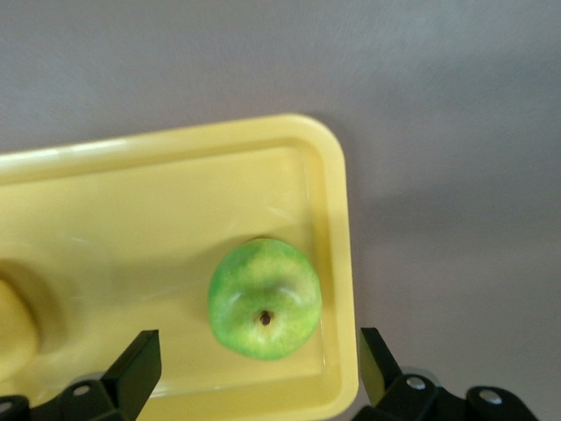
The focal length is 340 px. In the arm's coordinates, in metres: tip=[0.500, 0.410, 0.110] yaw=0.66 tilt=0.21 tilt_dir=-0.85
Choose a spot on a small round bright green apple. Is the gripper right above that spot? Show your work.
Small round bright green apple: pixel (264, 291)
Where the gripper would land: (263, 283)
Gap right in the image ~ 0.001 m
Gap up in the image ~ -0.006 m
Image right, in the arm's axes = (cos(yaw), sin(yaw)) = (cos(0.66), sin(0.66)) = (0.790, 0.613)
Image up, in the arm's axes = (-sin(yaw), cos(yaw)) = (-0.613, 0.790)
Move = gap right * image right + gap up * image up = 0.001 * (0.790, 0.613) + (-0.006) * (-0.613, 0.790) = (0.004, -0.004) m
Target = tip + move = (0.500, 0.410) + (0.004, -0.004) = (0.504, 0.406) m
Distance to move = sqrt(0.004**2 + (-0.004)**2) = 0.006 m
Lined up (within 0.02 m)? 0.006 < 0.02, so yes
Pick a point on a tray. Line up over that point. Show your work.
Tray: pixel (119, 227)
Where the gripper would land: (263, 283)
Gap right in the image ~ -0.108 m
Gap up in the image ~ 0.017 m
Image right, in the arm's axes = (cos(yaw), sin(yaw)) = (cos(0.66), sin(0.66)) = (0.790, 0.613)
Image up, in the arm's axes = (-sin(yaw), cos(yaw)) = (-0.613, 0.790)
Move = gap right * image right + gap up * image up = -0.108 * (0.790, 0.613) + 0.017 * (-0.613, 0.790) = (-0.096, -0.053) m
Target = tip + move = (0.500, 0.410) + (-0.096, -0.053) = (0.404, 0.357) m
Distance to move = sqrt((-0.096)**2 + (-0.053)**2) = 0.110 m
Already lined up (within 0.02 m)? 0.110 >= 0.02, so no
